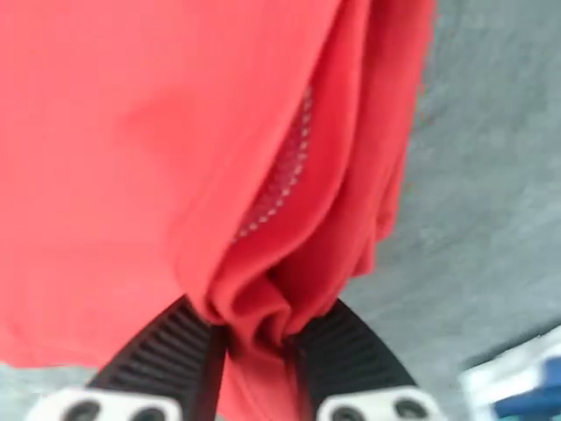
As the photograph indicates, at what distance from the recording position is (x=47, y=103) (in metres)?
0.138

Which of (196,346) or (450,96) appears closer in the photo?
(196,346)

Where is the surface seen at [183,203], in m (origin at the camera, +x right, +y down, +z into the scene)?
(-0.039, -0.003, 0.145)

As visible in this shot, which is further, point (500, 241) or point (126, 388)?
point (500, 241)

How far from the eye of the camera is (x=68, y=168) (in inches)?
5.70

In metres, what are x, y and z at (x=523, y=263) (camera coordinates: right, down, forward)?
(0.101, 0.023, 0.171)

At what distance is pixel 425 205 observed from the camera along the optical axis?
160 mm

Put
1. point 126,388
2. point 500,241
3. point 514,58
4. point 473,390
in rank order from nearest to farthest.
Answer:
1. point 126,388
2. point 514,58
3. point 500,241
4. point 473,390

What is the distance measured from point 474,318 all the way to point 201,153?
14.2cm

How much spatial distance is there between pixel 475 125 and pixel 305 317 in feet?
0.322

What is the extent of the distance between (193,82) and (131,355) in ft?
0.289

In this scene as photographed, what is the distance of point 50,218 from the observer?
0.490 feet

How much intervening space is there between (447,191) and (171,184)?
0.351 feet

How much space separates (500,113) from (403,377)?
10.9cm

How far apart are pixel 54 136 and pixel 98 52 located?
0.114ft

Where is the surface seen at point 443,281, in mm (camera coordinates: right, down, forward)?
(68, 31, 174)

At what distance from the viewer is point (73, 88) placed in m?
0.136

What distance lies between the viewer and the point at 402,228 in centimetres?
16.4

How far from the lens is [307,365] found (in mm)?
89

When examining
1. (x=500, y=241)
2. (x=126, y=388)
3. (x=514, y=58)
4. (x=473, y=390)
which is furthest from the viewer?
(x=473, y=390)

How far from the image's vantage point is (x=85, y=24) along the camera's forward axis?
12.9 centimetres

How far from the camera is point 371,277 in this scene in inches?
6.84

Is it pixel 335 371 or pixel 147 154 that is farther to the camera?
pixel 147 154
